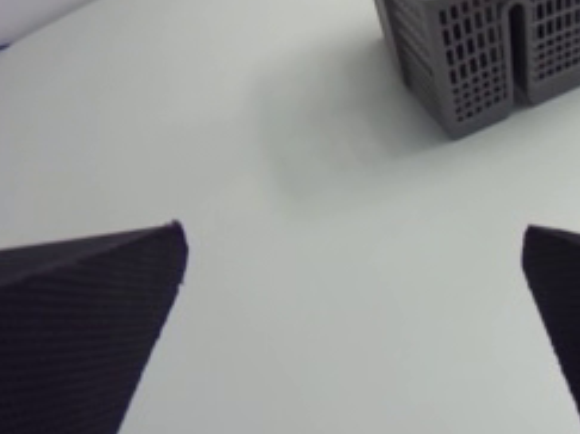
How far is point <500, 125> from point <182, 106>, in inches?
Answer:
The distance is about 10.8 inches.
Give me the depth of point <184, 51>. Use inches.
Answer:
20.7 inches, roughly.
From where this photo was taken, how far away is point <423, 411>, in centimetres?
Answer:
Roughly 25.9 centimetres from the viewpoint.
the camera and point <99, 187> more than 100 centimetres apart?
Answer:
No
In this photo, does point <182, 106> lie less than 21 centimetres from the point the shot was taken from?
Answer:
No
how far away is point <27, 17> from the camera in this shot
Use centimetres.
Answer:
The depth is 69.4 centimetres.
